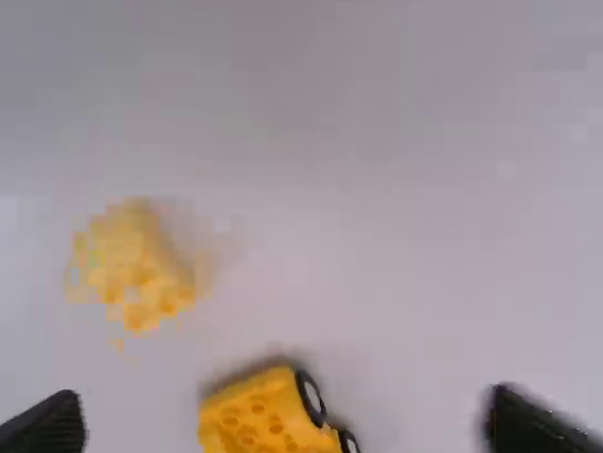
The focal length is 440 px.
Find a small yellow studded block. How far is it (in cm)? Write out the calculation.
Location: (126, 266)
Opposite edges: (91, 221), (155, 326)
Size in the image = √((155 - 91)² + (326 - 221)²) = 123 px
Real size ≈ 5.3 cm
Distance = focal length · real size / size in the image = 440 · 5.3 / 123 = 19.0 cm
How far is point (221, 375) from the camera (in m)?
0.226
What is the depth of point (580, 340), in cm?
22.5
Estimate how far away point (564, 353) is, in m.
0.229
